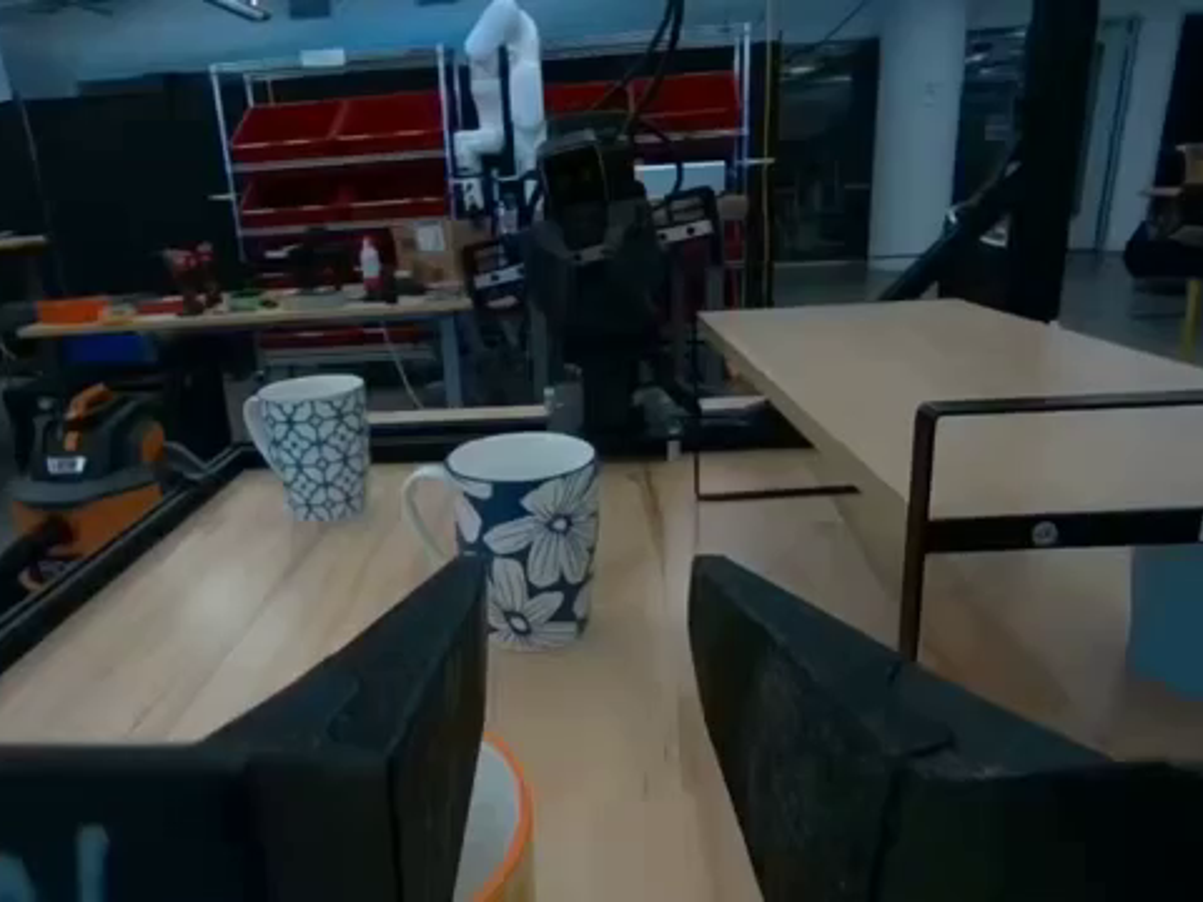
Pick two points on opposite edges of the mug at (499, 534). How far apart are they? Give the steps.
Actual size ≈ 11.6 cm
Edges: (499, 437), (499, 642)
Size in pixels = 642 - 437 = 205 px
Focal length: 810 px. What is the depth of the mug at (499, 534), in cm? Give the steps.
Depth = focal length * actual size / size in pixels = 810 * 11.6 / 205 = 45.8 cm
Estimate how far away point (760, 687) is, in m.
0.082
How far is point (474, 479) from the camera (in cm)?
42.0
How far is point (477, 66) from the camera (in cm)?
238.8
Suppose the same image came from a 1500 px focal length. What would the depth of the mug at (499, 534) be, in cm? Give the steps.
Depth = focal length * actual size / size in pixels = 1500 * 11.6 / 205 = 84.9 cm
